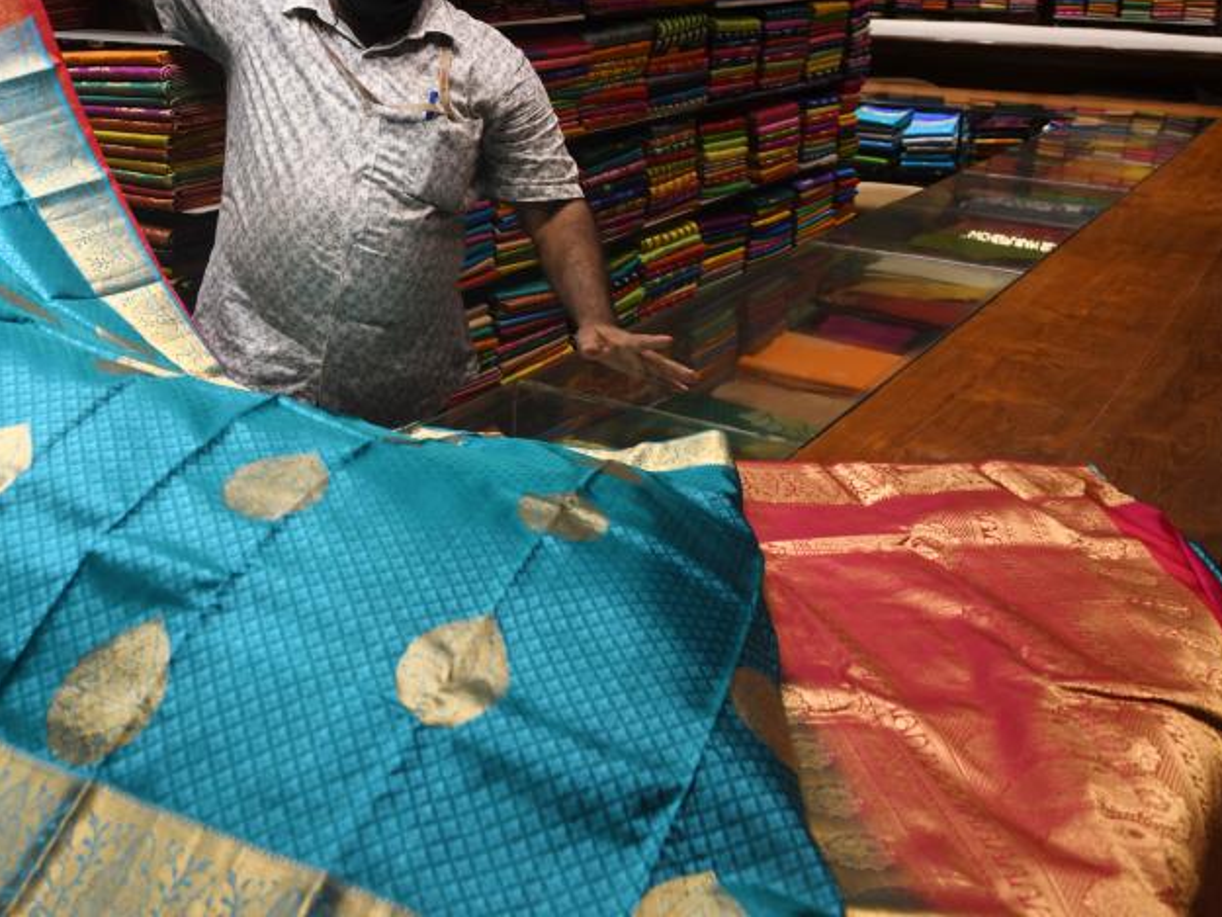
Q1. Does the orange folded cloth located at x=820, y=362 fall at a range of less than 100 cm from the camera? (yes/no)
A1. No

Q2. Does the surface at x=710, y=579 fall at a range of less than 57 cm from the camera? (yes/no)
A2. No

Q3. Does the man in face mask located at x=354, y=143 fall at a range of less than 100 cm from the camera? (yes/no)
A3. No

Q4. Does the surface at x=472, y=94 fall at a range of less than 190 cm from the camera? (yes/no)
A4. No

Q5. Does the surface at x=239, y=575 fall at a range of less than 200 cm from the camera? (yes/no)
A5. Yes

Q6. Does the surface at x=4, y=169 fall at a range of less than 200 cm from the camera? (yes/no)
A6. Yes

